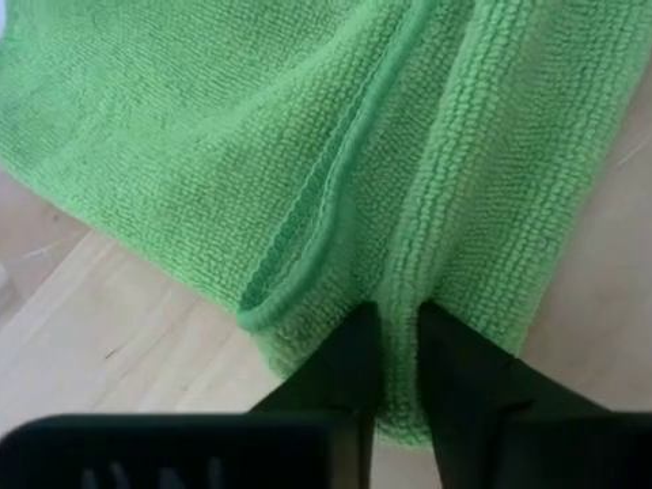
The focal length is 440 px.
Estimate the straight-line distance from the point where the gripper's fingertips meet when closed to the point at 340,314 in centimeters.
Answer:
1.3

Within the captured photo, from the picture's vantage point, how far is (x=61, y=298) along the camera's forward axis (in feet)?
0.474

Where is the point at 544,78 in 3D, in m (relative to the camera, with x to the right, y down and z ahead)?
(0.051, -0.039, 0.100)

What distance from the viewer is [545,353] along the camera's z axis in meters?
0.096

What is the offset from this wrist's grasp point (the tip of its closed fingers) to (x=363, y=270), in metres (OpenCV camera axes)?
(-0.006, -0.014, 0.002)

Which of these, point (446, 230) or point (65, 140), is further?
point (65, 140)

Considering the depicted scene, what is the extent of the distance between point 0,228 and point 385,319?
139mm

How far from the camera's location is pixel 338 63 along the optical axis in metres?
0.115

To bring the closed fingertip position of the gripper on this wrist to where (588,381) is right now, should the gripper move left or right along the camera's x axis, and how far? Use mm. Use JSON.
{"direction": "right", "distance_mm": 42}

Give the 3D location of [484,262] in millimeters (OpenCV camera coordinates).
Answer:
(37, 4, 101)

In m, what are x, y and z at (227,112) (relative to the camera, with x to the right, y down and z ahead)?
(-0.028, -0.038, 0.128)

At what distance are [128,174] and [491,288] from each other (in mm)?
107

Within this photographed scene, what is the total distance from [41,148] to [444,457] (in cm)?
14.9

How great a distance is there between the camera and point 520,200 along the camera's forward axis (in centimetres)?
10.0

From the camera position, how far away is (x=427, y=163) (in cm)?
10.3

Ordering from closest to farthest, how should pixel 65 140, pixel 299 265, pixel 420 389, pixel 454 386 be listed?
pixel 454 386 < pixel 420 389 < pixel 299 265 < pixel 65 140

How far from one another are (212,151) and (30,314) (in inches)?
3.34

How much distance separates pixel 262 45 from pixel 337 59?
26 millimetres

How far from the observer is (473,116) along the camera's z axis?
0.322 feet

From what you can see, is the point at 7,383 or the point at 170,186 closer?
the point at 170,186

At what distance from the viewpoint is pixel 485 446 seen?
5.9 cm

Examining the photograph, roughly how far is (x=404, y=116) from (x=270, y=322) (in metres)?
0.062

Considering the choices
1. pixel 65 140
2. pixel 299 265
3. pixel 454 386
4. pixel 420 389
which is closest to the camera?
pixel 454 386

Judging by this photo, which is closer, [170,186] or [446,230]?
[446,230]

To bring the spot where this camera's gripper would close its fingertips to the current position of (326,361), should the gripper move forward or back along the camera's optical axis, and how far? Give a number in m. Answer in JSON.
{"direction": "back", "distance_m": 0.037}

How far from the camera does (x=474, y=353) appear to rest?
0.240 feet

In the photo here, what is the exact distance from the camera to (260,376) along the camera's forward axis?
4.67 inches
